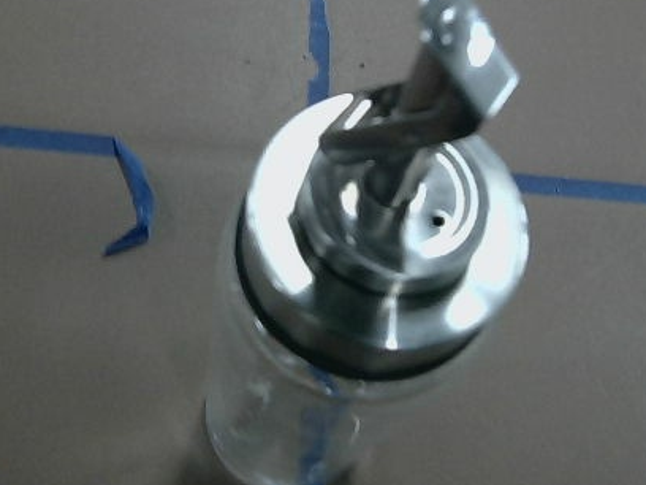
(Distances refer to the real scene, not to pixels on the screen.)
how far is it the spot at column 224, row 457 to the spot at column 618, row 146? 236 mm.
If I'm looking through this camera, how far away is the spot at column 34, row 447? 266 mm.
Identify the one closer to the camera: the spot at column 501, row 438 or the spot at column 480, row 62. The spot at column 480, row 62.
